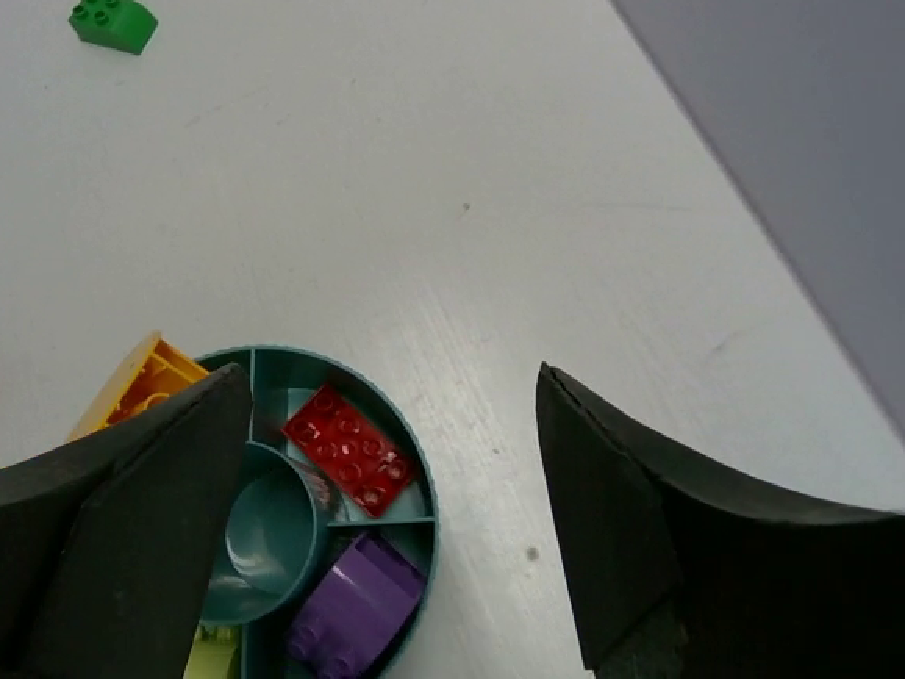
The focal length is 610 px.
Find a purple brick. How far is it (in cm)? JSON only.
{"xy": [371, 592], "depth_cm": 22.3}
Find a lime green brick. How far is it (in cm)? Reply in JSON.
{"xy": [110, 21], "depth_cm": 42.2}
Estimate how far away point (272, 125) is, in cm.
41.5
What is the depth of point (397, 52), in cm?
43.6
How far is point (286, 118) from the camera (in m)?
0.417
